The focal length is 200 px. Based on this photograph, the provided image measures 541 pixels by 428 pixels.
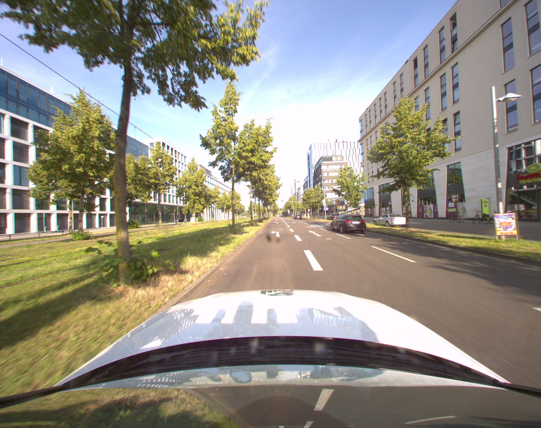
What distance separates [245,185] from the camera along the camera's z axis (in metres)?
34.6

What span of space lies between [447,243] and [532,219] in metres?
17.1

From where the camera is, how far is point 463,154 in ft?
77.2

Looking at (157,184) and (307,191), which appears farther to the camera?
(307,191)

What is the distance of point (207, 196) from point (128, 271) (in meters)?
41.2

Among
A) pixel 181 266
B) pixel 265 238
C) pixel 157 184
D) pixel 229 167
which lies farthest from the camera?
pixel 157 184

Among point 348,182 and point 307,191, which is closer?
point 348,182

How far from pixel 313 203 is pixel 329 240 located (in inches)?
1627

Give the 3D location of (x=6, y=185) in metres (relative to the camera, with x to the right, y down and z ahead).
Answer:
(-37.12, -3.68, 28.06)

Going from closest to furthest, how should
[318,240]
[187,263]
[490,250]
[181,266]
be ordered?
[181,266] → [187,263] → [490,250] → [318,240]

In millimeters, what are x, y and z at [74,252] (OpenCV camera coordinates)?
(-9433, 1835, 9544)

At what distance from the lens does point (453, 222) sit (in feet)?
69.8

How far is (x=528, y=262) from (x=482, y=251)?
139cm

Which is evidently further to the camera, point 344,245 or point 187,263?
point 344,245

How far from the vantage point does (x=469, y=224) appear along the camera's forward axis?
59.1ft

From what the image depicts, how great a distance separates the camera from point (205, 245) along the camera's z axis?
9.20 metres

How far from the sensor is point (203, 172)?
34696 millimetres

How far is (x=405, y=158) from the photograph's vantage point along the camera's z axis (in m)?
12.4

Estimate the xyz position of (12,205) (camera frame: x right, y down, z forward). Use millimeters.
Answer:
(-37085, -1084, 28705)

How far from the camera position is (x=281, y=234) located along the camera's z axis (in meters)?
15.1

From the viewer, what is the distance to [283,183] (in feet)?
109

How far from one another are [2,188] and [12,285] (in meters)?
39.2

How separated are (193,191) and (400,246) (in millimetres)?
29930
